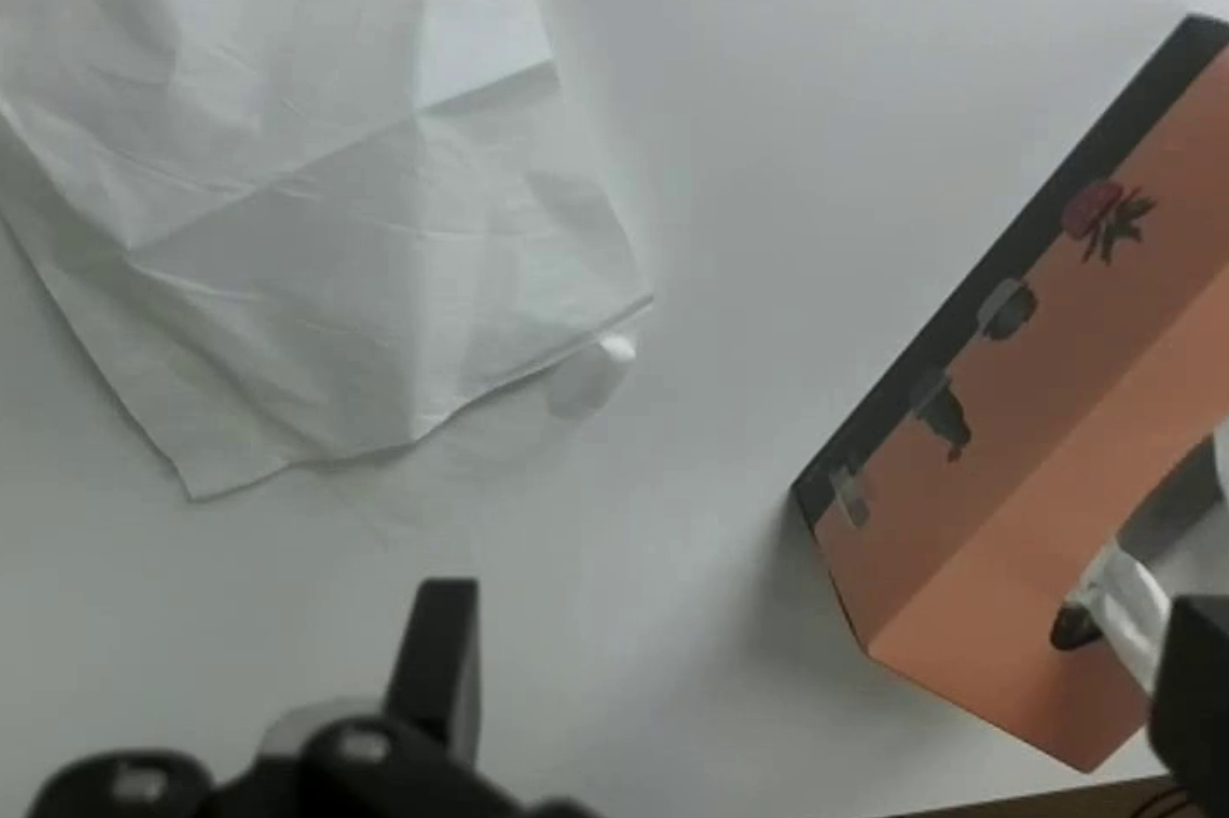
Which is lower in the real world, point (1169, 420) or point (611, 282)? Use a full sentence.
Of point (1169, 420) and point (611, 282), point (611, 282) is lower.
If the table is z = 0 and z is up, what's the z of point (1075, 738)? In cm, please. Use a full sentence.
Relative to the table, the height of point (1075, 738) is 13.0 centimeters.
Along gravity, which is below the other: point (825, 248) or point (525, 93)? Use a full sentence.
The one that's lower is point (825, 248).
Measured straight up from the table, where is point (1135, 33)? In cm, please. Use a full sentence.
Measured up from the table, point (1135, 33) is at 0.0 centimeters.
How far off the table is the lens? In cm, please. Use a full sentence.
The lens's height over the table is 47.3 centimeters.
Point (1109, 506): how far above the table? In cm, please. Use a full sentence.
Relative to the table, the height of point (1109, 506) is 13.0 centimeters.
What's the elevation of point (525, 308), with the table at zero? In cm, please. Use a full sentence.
Measured up from the table, point (525, 308) is at 2.8 centimeters.
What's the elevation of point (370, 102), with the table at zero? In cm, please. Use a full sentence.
Point (370, 102) is 2.3 centimeters above the table.
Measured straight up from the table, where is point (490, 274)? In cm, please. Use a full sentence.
Measured up from the table, point (490, 274) is at 2.8 centimeters.
